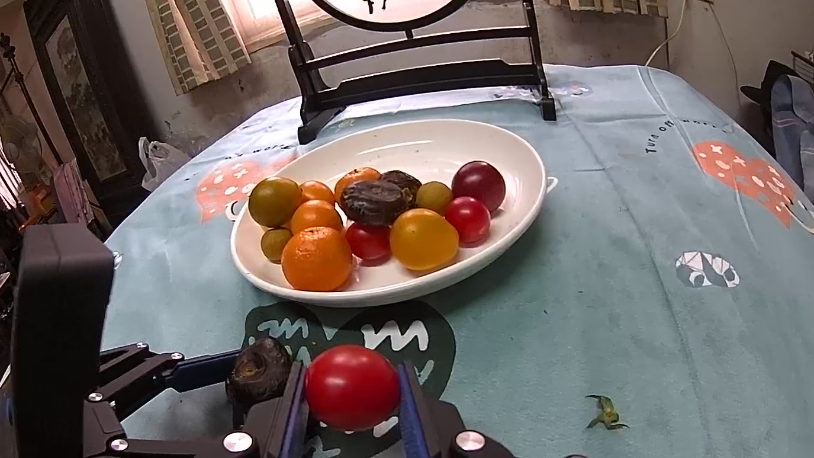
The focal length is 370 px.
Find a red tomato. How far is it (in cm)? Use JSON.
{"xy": [353, 387], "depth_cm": 10.5}
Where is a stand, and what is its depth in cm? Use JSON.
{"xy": [407, 72], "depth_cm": 46.0}
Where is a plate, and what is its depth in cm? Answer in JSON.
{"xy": [528, 161], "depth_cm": 25.0}
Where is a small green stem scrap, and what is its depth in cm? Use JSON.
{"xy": [605, 416], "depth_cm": 13.1}
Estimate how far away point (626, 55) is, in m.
0.689
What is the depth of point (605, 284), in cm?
18.2
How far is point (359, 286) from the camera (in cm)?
23.7
